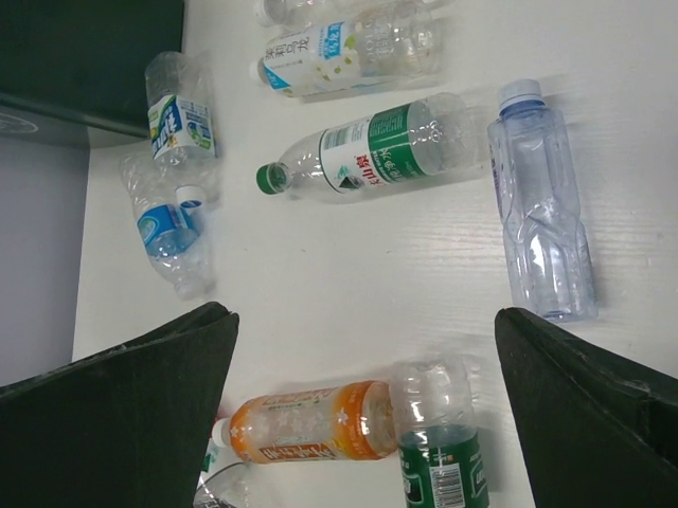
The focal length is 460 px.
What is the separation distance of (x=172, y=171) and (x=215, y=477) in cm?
35.2

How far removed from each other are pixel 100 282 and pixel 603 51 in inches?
29.66

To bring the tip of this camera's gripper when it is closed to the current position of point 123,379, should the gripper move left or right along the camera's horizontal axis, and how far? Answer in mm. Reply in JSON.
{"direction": "left", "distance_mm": 47}

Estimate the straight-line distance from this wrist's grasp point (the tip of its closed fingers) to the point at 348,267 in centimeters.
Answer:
31.4

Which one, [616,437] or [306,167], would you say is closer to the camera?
[616,437]

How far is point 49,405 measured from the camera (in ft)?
0.222

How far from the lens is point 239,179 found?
571mm

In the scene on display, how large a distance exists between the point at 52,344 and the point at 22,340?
1.78 inches

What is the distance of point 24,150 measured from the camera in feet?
2.480

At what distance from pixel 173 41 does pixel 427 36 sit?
40.6 cm

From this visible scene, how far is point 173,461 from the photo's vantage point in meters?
0.106

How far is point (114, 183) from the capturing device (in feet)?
2.477

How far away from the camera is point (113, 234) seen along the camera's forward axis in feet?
2.442

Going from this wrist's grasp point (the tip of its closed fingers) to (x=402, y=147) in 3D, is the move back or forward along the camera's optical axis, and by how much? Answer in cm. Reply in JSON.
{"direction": "forward", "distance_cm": 21.5}

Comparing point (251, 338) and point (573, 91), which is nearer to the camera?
point (573, 91)

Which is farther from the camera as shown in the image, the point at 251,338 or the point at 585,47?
the point at 251,338

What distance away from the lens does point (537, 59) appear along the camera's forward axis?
359 millimetres

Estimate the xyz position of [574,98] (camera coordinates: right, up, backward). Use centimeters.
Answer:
(18.3, 12.0, -34.0)

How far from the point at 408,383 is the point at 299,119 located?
1.016 feet

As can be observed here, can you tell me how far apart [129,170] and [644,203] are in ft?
1.933

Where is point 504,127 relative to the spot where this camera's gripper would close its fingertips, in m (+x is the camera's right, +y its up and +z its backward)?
(0.113, 0.110, -0.176)

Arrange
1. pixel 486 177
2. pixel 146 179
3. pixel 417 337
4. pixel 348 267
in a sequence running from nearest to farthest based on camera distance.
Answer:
1. pixel 486 177
2. pixel 417 337
3. pixel 348 267
4. pixel 146 179

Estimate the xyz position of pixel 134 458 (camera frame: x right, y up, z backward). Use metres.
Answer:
(-0.039, -0.039, -0.089)

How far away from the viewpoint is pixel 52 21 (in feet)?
1.717

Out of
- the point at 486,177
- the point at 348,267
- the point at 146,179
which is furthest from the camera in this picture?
the point at 146,179

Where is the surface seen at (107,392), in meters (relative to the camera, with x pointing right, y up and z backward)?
(-0.039, -0.024, -0.080)

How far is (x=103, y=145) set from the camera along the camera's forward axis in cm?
74.6
